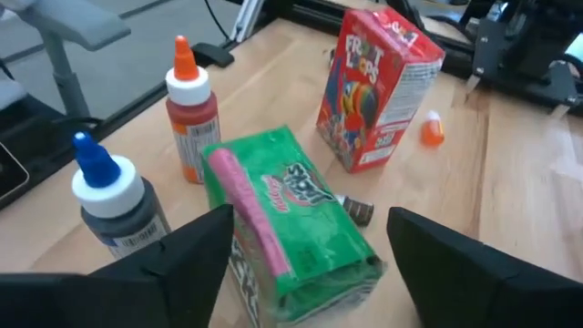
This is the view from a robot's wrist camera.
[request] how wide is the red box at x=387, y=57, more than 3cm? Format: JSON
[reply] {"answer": true}
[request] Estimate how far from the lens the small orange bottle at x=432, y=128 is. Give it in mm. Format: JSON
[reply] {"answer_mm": 309}
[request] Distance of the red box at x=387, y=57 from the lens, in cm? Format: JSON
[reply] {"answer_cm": 20.0}
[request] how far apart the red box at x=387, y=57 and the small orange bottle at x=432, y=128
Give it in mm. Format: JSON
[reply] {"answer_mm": 141}
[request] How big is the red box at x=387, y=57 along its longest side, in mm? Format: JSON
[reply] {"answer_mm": 122}
